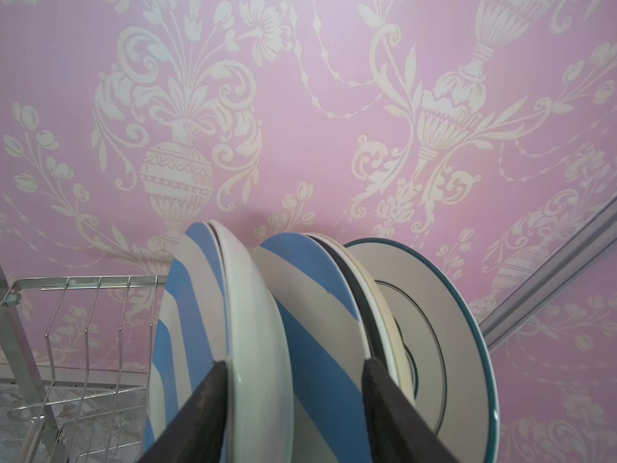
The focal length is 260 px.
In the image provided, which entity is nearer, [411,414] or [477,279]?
[411,414]

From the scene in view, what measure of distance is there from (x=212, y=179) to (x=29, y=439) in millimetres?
326

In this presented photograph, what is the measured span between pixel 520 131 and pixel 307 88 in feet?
0.866

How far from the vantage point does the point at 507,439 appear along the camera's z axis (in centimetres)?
50.5

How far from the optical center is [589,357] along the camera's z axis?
0.424 metres

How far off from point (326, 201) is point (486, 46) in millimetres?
221

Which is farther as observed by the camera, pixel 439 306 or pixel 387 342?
pixel 439 306

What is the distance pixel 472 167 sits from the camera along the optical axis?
0.344 m

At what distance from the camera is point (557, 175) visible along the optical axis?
36.9 cm

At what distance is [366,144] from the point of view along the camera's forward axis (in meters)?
0.308

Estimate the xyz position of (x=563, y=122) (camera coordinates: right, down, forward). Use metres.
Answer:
(0.304, -0.123, 0.326)

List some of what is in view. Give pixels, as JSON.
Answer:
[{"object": "steel dish rack", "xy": [82, 320]}]

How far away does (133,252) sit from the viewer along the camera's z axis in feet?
1.128

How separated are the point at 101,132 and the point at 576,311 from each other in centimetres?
70.8

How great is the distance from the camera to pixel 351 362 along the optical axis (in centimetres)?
12.4

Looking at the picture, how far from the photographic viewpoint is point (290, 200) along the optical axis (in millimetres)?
334

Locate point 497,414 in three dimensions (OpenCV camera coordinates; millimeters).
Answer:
(101, 92, 147)

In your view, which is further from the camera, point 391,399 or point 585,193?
point 585,193
